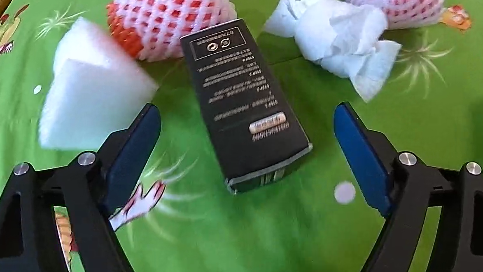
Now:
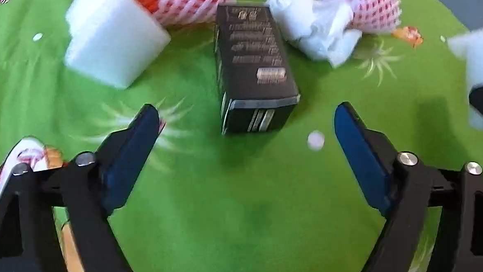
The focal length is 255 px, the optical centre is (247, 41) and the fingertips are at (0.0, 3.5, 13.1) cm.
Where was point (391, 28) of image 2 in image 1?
[436, 18]
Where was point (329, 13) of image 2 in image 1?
[353, 25]
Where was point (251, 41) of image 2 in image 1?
[232, 82]
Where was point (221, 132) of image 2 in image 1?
[228, 192]
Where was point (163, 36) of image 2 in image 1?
[146, 85]
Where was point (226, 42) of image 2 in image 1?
[202, 91]
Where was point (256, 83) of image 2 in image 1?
[253, 141]
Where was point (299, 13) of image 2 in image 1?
[315, 25]
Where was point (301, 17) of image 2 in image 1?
[319, 31]
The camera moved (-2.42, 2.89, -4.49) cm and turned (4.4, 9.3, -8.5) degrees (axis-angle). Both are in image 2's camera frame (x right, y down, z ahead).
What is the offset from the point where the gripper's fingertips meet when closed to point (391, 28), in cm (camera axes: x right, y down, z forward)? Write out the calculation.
In image 1: (436, 18)
Lens distortion: too large to triangulate
Depth by eye ≈ 23.0 cm
Right of the camera ≈ 14.6 cm
Down from the camera ≈ -1.4 cm
Offset = (right, down, depth) - fingertips = (14.6, -1.4, 23.0) - (0.0, 3.5, 13.1) = (14.6, -4.9, 9.9) cm
Between the fingers? no
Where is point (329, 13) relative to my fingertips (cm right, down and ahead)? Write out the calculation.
In image 1: (353, 25)
Lens distortion: small
With the camera's turn undone = (353, 25) rotated by (-4.4, -9.3, 8.5) degrees = (307, 57)
Parallax in y = 57 - 13 = 44 px
Pixels from centre = 57 - 41 = 16 px
Depth = (focal length · move down - pixels from centre · move ahead) / parallax = (255 · 2.89 - 16 · (-4.49)) / 44 = (736.95 - (-71.84)) / 44 = 808.79 / 44 = 18.4 cm
Right of the camera ≈ 6.1 cm
Down from the camera ≈ -2.1 cm
Offset = (right, down, depth) - fingertips = (6.1, -2.1, 18.4) - (0.0, 3.5, 13.1) = (6.1, -5.6, 5.3) cm
Between the fingers? no
